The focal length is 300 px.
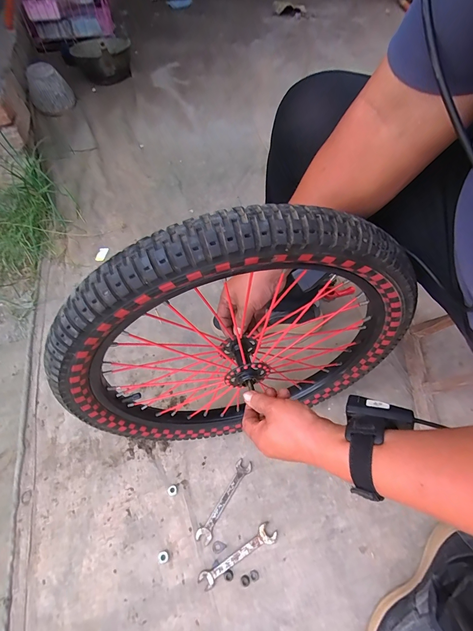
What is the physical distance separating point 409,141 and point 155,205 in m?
0.892

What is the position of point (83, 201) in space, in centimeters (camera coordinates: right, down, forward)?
(-54.2, -40.5, 106.2)

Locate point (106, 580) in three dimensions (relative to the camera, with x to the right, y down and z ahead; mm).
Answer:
(-227, 464, 524)

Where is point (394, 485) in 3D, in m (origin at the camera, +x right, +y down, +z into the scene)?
(0.138, 0.148, 0.261)

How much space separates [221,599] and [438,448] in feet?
1.609

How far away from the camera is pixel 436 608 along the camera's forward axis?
41.1 centimetres

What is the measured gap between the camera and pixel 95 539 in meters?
0.555

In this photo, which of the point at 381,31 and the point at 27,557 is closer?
the point at 27,557

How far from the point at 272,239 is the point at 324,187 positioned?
125mm

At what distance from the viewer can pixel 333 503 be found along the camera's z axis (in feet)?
1.874

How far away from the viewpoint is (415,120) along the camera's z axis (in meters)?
0.254

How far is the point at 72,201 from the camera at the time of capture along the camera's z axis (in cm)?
107.6

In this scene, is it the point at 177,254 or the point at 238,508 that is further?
the point at 238,508

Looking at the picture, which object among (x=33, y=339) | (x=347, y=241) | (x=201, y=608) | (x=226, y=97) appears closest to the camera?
(x=347, y=241)

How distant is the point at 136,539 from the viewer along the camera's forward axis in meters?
0.555

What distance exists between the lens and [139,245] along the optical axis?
25.9 cm

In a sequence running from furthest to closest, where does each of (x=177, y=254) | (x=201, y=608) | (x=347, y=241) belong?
(x=201, y=608), (x=347, y=241), (x=177, y=254)

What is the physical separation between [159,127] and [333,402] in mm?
1096

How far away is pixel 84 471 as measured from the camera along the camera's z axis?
61.6 cm

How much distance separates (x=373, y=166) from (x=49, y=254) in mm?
1006

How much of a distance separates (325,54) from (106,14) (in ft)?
3.055

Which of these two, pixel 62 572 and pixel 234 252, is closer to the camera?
pixel 234 252

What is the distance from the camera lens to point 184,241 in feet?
0.813
